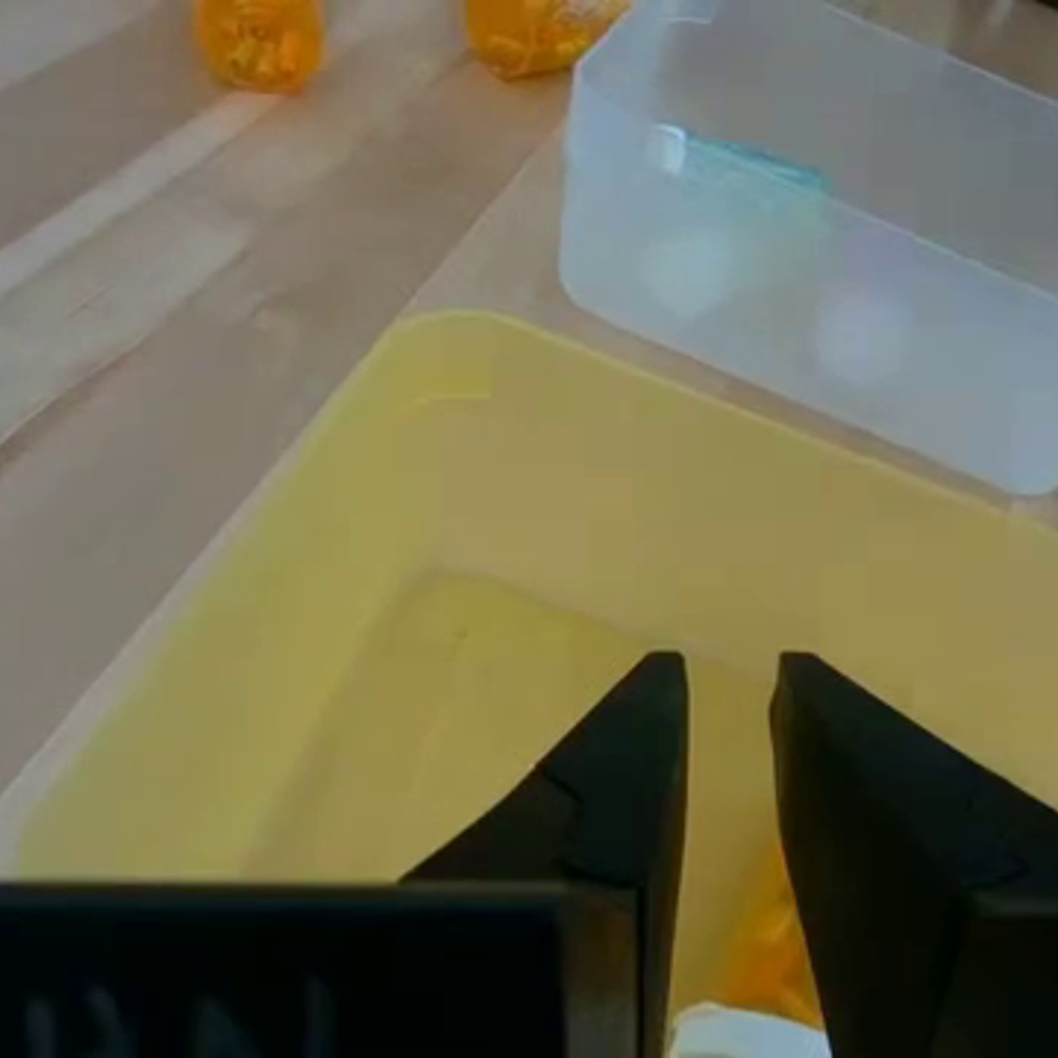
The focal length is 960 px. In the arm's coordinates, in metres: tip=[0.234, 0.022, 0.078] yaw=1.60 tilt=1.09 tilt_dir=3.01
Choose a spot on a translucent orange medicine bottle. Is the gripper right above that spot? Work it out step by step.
Translucent orange medicine bottle: pixel (257, 60)
Spot straight below the gripper: (553, 955)
Offset right in the image ≈ -0.121 m
Offset up in the image ≈ 0.267 m
Image right, in the arm's axes = (cos(yaw), sin(yaw)) = (cos(1.60), sin(1.60)) = (-0.029, 1.000)
Image up, in the arm's axes = (-sin(yaw), cos(yaw)) = (-1.000, -0.029)
Move = offset right × image right + offset up × image up = -0.121 × (-0.029, 1.000) + 0.267 × (-1.000, -0.029) = (-0.263, -0.129) m
New position = tip + move = (0.234, 0.022) + (-0.263, -0.129) = (-0.029, -0.107) m
Length of the move = √((-0.263)² + (-0.129)²) = 0.293 m
Lined up (within 0.02 m)? 0.293 ≥ 0.02, so no
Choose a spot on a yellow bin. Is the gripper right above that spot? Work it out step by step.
Yellow bin: pixel (536, 515)
Spot straight below the gripper: (553, 955)
Offset right in the image ≈ -0.015 m
Offset up in the image ≈ 0.085 m
Image right, in the arm's axes = (cos(yaw), sin(yaw)) = (cos(1.60), sin(1.60)) = (-0.029, 1.000)
Image up, in the arm's axes = (-sin(yaw), cos(yaw)) = (-1.000, -0.029)
Move = offset right × image right + offset up × image up = -0.015 × (-0.029, 1.000) + 0.085 × (-1.000, -0.029) = (-0.085, -0.017) m
New position = tip + move = (0.234, 0.022) + (-0.085, -0.017) = (0.149, 0.005) m
Length of the move = √((-0.085)² + (-0.017)²) = 0.087 m
Lined up (within 0.02 m)? 0.087 ≥ 0.02, so no
